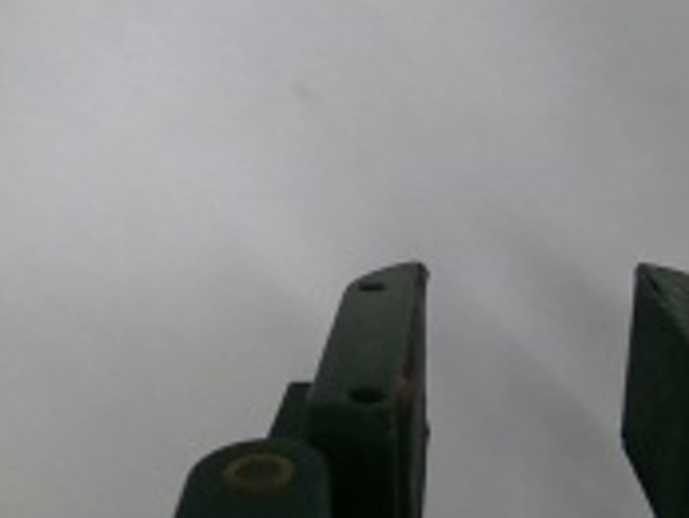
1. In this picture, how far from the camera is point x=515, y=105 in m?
0.141
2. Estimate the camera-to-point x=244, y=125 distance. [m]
0.146
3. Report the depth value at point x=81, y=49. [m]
0.149
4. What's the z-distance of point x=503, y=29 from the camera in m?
0.141
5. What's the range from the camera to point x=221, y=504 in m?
0.066
